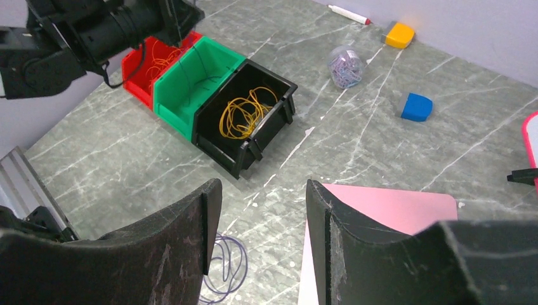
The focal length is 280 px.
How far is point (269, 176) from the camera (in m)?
0.484
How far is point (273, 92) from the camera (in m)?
0.516
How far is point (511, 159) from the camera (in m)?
0.419
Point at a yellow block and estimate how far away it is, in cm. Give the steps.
Pixel: (398, 34)
Opposite edges: (393, 46), (402, 24)
Size in the image = sqrt((402 - 393)**2 + (46 - 24)**2) = 24 px
True size ~ 4.9 cm
Distance = focal length * true size / size in the image = 280 * 4.9 / 24 = 57.2 cm
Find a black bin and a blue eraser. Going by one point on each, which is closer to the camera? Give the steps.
Black bin: at (228, 149), depth ~ 51.9 cm
Blue eraser: at (415, 105), depth ~ 46.4 cm
Compare the depths: 46.4 < 51.9
Closer: blue eraser
